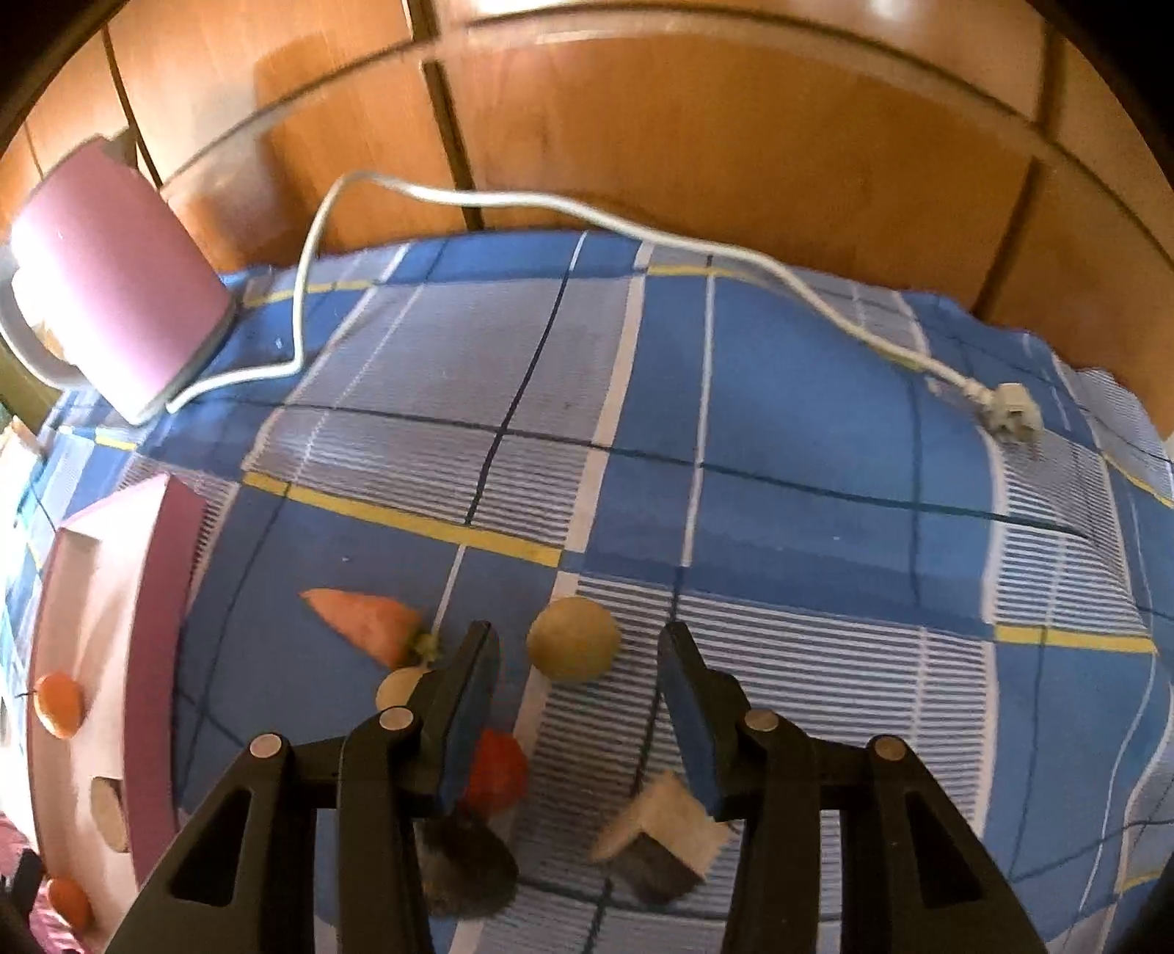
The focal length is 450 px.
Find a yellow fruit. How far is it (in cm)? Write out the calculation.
Position in the image: (574, 639)
Edge pixels: (545, 676), (604, 607)
Span in the image = sqrt((604 - 545)^2 + (676 - 607)^2) = 91 px
Real span: about 2.6 cm
Depth = focal length * real span / span in the image = 450 * 2.6 / 91 = 12.9 cm
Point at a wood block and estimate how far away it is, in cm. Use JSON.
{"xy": [661, 837], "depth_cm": 8.3}
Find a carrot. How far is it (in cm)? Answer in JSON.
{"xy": [364, 621], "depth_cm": 12.8}
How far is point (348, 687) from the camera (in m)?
0.132
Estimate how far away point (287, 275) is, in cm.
28.3
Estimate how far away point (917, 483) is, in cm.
13.9
